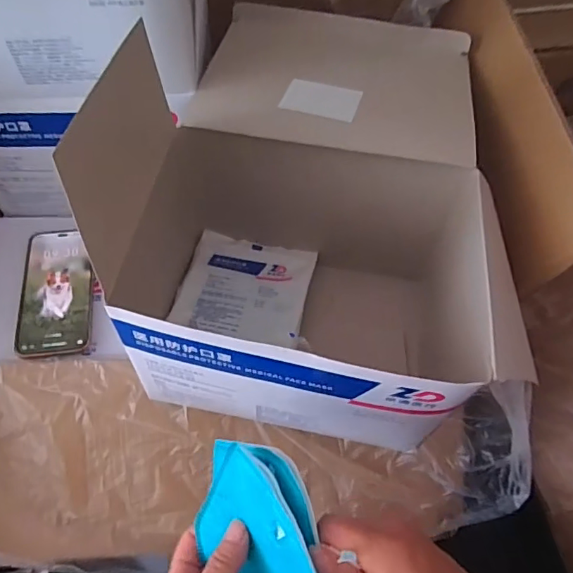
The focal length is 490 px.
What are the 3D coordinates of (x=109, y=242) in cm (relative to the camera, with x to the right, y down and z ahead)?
(-12.3, -3.1, 33.6)

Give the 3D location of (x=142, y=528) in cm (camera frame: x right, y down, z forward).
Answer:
(-14.9, 25.0, 50.3)

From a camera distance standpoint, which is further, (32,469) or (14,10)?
(32,469)

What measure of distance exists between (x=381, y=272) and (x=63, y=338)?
1.132 ft

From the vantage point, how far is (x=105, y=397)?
488mm

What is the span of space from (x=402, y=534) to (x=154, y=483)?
0.998 feet

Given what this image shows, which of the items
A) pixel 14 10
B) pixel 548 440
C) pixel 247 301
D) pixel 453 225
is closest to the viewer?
pixel 14 10

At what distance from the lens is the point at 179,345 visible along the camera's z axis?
0.354 m

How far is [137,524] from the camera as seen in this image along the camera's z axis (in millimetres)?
503

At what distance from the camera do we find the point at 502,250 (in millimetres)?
428

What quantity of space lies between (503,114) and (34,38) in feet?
1.409

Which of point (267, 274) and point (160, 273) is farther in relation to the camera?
point (267, 274)

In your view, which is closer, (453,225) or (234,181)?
(453,225)

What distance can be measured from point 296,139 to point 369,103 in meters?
0.081

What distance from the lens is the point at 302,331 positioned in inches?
21.08

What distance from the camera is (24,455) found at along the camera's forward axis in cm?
48.7

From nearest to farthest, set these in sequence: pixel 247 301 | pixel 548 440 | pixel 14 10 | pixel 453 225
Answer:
pixel 14 10 < pixel 453 225 < pixel 247 301 < pixel 548 440

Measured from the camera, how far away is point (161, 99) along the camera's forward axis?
15.78 inches

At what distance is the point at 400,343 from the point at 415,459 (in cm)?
11.9

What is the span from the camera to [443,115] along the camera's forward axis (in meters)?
0.458

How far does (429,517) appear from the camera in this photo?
52.8cm

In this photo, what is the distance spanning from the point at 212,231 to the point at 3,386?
0.267 m

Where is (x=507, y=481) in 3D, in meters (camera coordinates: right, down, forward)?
(0.225, 0.199, 0.515)
